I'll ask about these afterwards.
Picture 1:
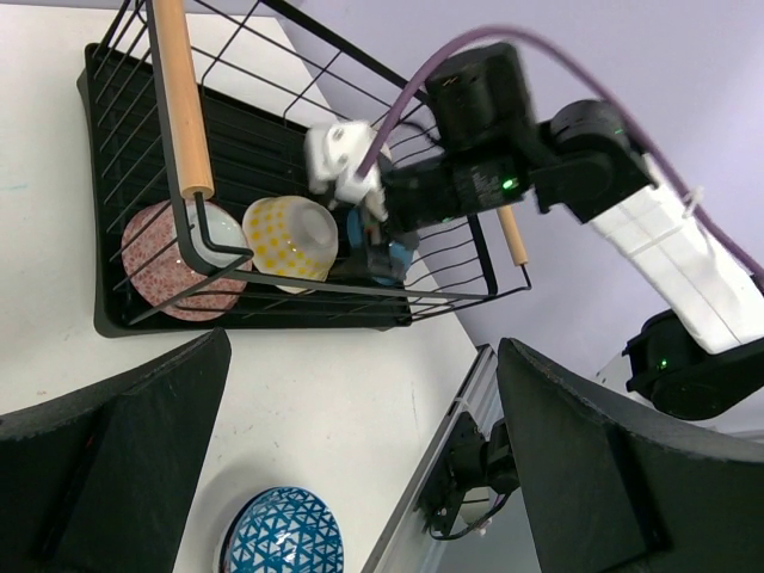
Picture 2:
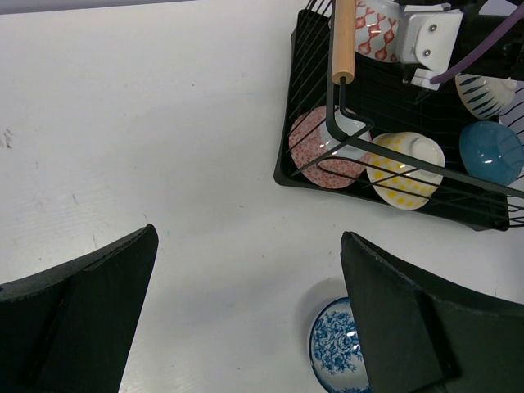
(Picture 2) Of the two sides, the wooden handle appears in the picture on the right.
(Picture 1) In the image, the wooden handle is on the left.
